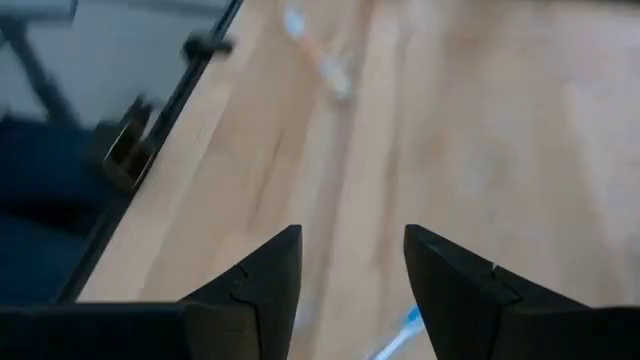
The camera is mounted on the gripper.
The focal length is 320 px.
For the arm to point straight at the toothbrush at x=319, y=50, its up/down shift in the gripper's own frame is 6.7 centimetres up.
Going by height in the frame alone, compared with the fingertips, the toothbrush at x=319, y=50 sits higher.
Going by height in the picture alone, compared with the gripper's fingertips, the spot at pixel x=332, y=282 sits lower.
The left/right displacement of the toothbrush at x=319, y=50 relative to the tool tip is 1.4 centimetres left.
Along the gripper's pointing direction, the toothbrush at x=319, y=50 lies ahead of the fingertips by 34.0 centimetres.
